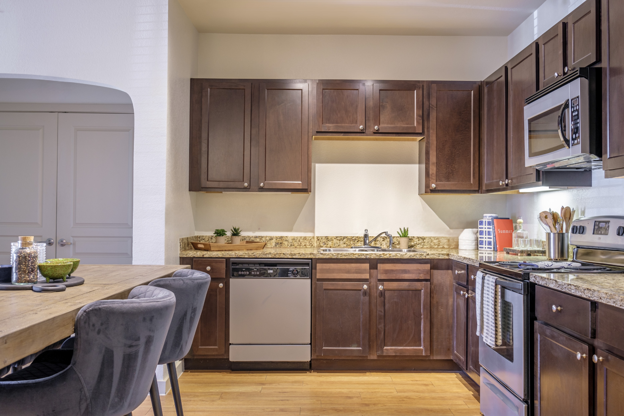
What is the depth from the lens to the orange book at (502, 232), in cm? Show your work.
Edge pixels: (501, 218), (503, 251)
Physical size across the view ≈ 25.9 cm
Size in the image = √((503 - 501)² + (251 - 218)²) = 33 px
Focal length ≈ 410 px
Depth = focal length × physical size / size in the image = 410 × 25.9 / 33 = 321.8 cm
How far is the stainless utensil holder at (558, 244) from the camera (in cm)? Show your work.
Edge pixels: (557, 232), (557, 259)
Physical size across the view ≈ 16.4 cm
Size in the image = 259 - 232 = 27 px
Depth = focal length × physical size / size in the image = 410 × 16.4 / 27 = 249.0 cm
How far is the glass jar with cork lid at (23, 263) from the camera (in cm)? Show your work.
Edge pixels: (25, 236), (24, 284)
Physical size across the view ≈ 18.0 cm
Size in the image = √((25 - 24)² + (284 - 236)²) = 48 px
Depth = focal length × physical size / size in the image = 410 × 18.0 / 48 = 153.8 cm
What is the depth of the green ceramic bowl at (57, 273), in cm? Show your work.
Edge pixels: (37, 266), (72, 265)
Physical size across the view ≈ 13.1 cm
Size in the image = √((72 - 37)² + (266 - 265)²) = 35 px
Depth = focal length × physical size / size in the image = 410 × 13.1 / 35 = 153.5 cm
